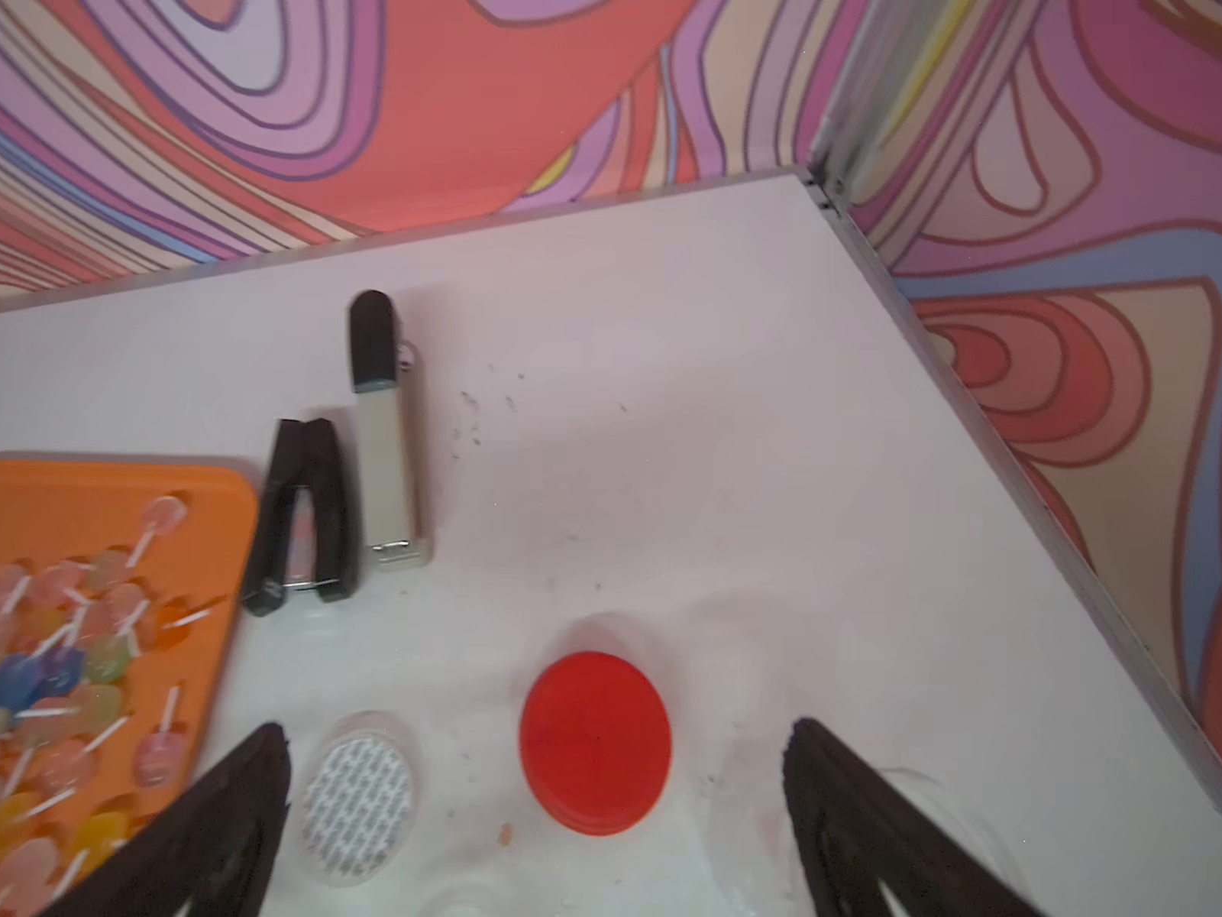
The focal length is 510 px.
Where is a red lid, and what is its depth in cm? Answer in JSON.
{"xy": [594, 741], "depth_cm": 22.2}
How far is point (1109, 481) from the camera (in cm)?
30.6
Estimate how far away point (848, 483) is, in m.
0.31
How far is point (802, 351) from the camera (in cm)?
35.3
